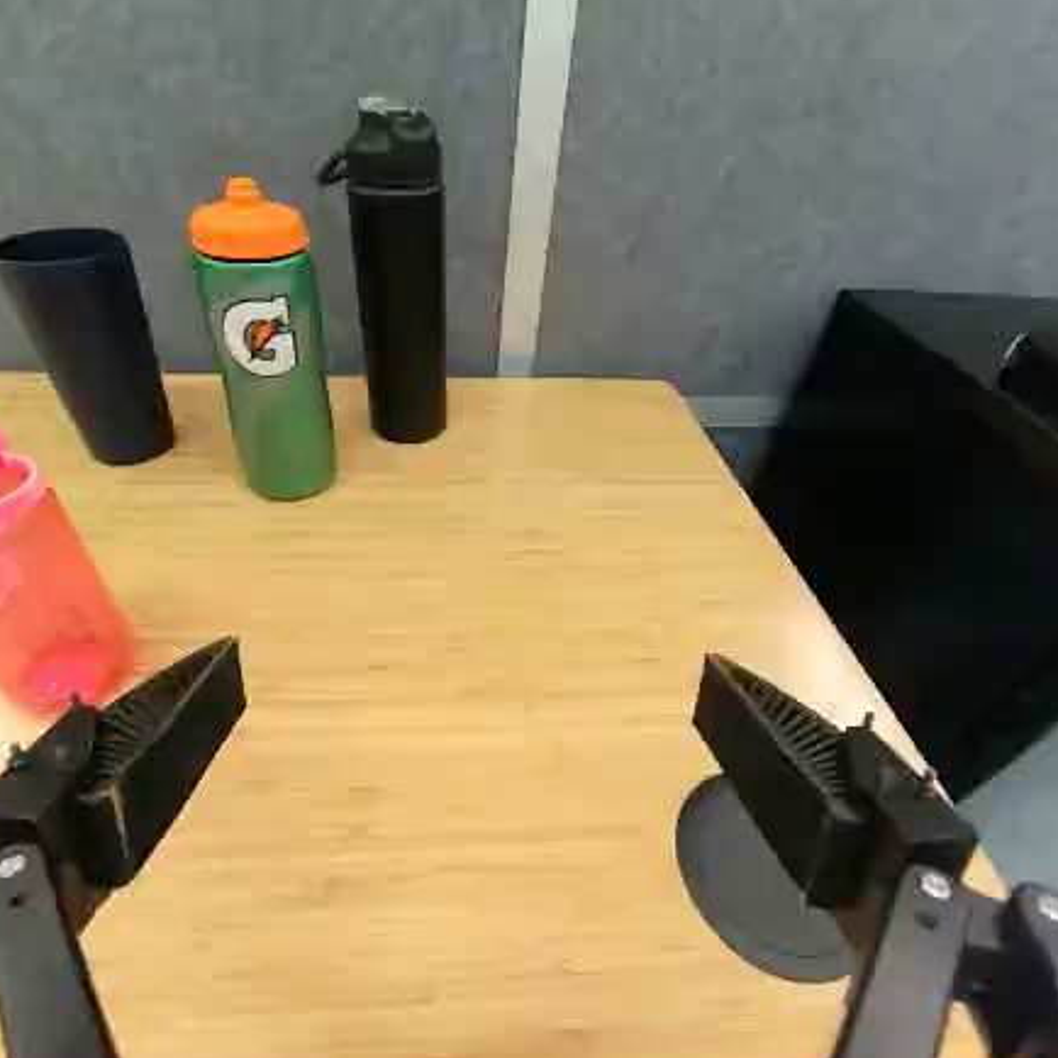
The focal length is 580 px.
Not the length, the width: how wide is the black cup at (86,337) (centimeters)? 8 cm.
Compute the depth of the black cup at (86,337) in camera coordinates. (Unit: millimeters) 422 mm.
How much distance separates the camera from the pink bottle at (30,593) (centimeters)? 26 cm.
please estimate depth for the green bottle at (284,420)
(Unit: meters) 0.42 m.
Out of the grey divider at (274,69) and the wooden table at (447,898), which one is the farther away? The grey divider.
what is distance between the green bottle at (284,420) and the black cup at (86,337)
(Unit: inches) 6 in.
